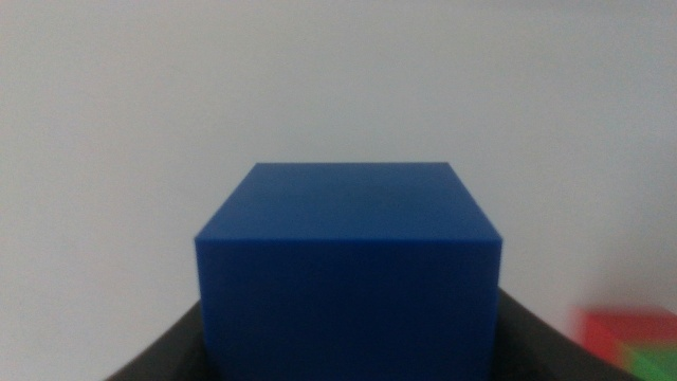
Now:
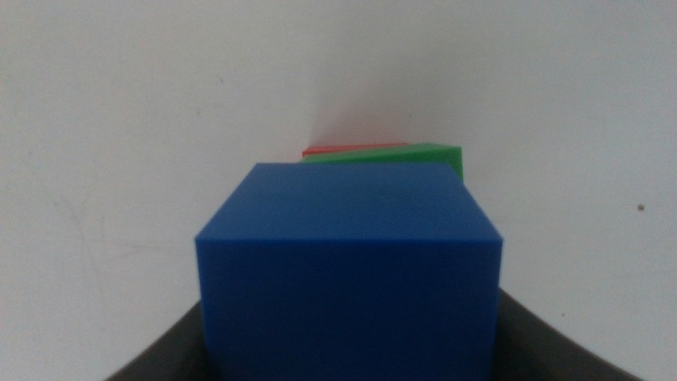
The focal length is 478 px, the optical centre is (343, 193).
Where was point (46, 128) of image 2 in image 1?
hidden
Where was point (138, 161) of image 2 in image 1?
hidden
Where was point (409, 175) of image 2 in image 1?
moved
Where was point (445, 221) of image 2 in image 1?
on the gripper
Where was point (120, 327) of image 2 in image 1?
out of view
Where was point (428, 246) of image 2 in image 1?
on the gripper
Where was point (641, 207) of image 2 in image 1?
out of view
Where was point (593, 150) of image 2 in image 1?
out of view
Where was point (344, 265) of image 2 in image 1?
moved
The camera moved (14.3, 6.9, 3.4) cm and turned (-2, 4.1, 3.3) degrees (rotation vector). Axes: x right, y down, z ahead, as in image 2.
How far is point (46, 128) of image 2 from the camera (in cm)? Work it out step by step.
In image 1: hidden, so can't triangulate
Depth by eye ≈ 23.7 cm
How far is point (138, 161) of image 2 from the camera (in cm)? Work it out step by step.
In image 1: hidden, so can't triangulate
Depth by eye ≈ 23.9 cm
